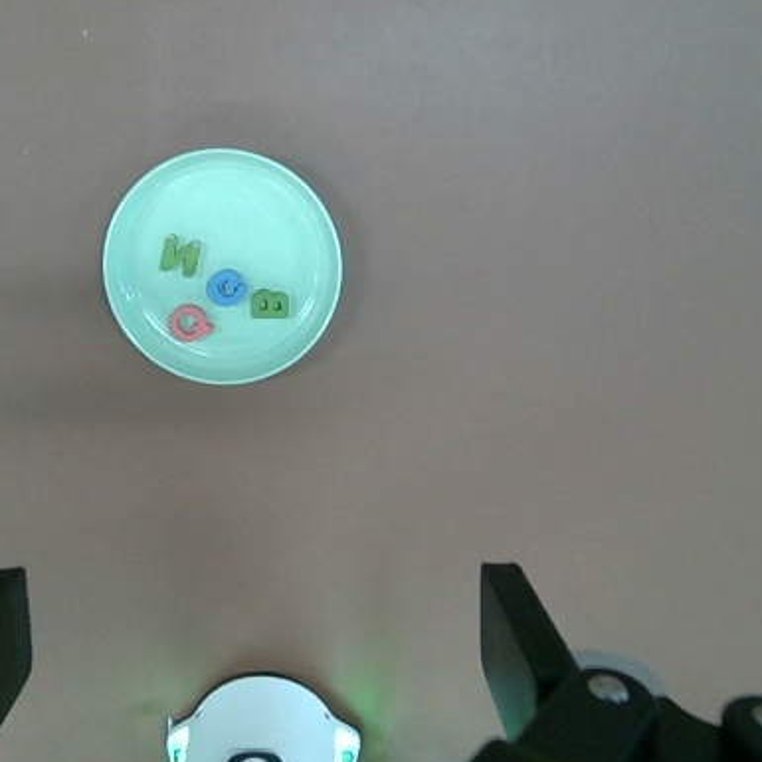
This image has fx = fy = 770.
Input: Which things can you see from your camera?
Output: I can see a plate with four colorful letter pieces, a white rounded device with green lights, and black gripper parts on a brownish-gray surface.
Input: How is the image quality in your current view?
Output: The view is evenly lit and fairly clear, though slightly soft and grainy.
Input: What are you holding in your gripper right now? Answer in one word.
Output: Nothing
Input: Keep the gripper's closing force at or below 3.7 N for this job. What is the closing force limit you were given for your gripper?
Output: 3.7 N at most
Input: Ignore everything else; how wide is the light green plate at (224, 266) (mm)? Number only.
Output: 199
